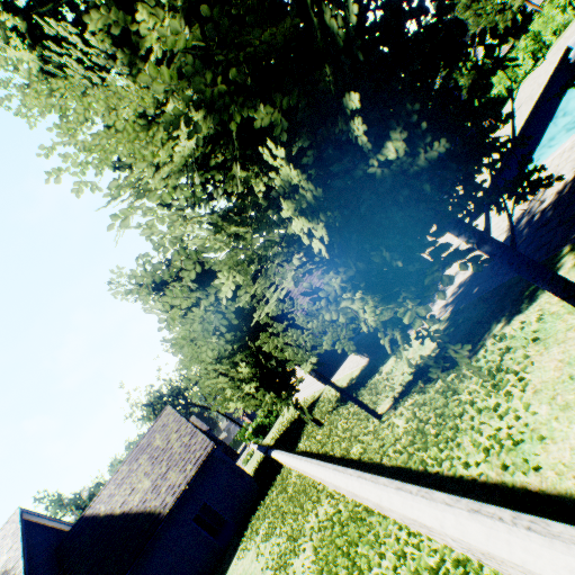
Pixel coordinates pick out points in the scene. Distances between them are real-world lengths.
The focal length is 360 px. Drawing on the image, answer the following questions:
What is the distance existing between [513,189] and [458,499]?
2.89m

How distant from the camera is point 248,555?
12.8 meters

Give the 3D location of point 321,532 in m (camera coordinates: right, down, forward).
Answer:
(0.76, 5.68, 8.16)

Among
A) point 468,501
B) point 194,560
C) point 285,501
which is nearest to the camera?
point 468,501

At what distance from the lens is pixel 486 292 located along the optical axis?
867 cm

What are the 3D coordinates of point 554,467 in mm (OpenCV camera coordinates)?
(2776, 1898, 3918)

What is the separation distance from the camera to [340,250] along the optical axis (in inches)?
107

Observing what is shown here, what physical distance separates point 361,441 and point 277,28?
941cm

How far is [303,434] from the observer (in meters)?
17.9

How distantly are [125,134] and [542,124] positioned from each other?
21227mm

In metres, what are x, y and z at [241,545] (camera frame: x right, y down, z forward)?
(-2.01, 11.06, 14.84)

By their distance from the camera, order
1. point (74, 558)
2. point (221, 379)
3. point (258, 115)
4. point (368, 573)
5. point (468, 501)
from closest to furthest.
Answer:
point (258, 115)
point (468, 501)
point (368, 573)
point (221, 379)
point (74, 558)

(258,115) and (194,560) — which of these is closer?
(258,115)

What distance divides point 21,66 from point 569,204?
935 cm

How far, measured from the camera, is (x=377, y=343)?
14127 mm

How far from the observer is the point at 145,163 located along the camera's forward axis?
11.4 ft

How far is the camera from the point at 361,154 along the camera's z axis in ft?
9.16

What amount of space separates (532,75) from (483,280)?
2427 cm

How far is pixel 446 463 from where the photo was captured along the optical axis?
5663 millimetres

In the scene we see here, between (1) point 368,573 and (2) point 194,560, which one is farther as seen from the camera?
(2) point 194,560

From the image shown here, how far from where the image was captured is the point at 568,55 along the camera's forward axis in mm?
20407

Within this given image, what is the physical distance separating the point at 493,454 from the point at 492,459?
0.28 ft

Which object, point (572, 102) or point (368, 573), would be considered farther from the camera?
point (572, 102)
